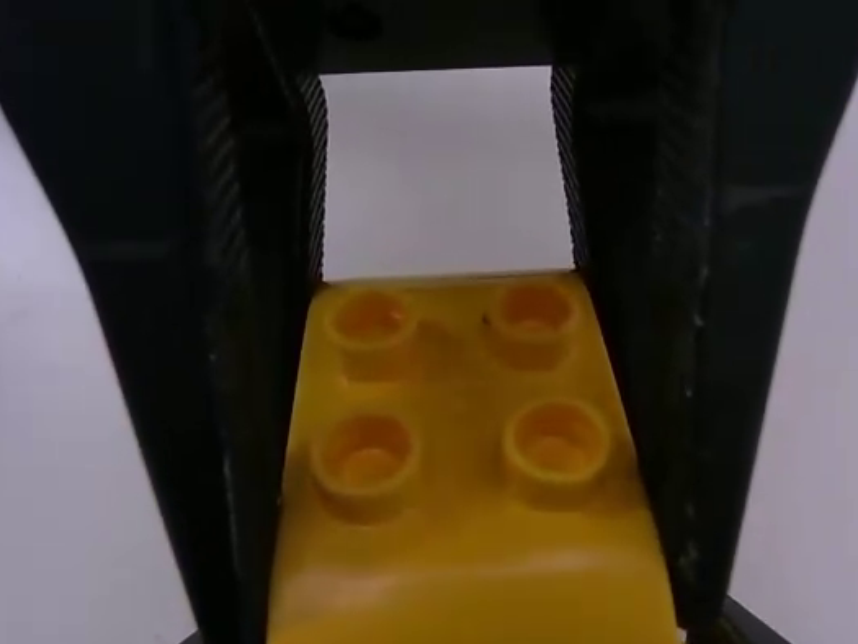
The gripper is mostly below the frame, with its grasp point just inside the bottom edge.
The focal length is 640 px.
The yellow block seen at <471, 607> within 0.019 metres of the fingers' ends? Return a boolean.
false

